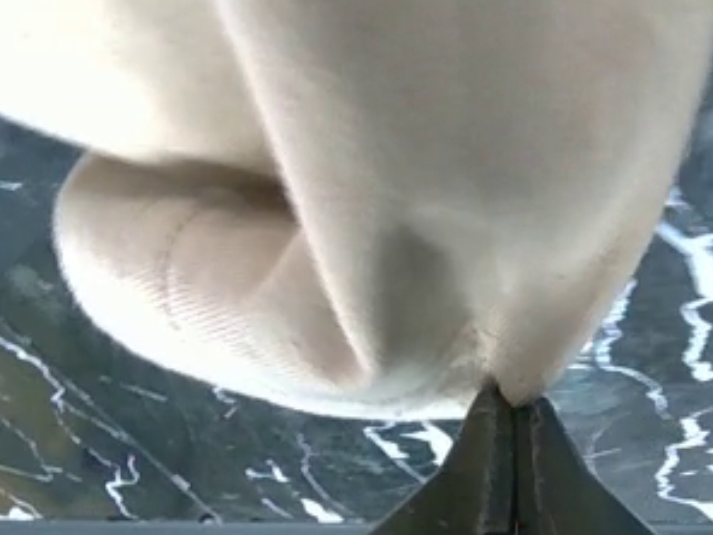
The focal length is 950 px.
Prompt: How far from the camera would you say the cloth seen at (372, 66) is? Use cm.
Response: 10.9 centimetres

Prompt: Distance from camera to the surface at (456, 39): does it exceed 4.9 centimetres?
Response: yes

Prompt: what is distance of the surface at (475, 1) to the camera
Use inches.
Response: 4.2 inches

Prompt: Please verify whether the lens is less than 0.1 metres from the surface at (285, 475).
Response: no

